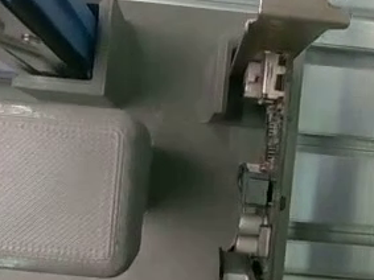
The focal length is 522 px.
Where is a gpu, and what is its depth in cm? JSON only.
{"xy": [257, 238], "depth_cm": 15.8}
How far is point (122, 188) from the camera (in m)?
0.088
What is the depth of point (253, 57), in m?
0.158
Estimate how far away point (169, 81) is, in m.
0.227
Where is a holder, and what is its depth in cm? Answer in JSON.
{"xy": [216, 82], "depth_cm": 18.8}
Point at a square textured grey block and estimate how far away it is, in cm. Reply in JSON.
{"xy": [57, 186], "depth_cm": 8.7}
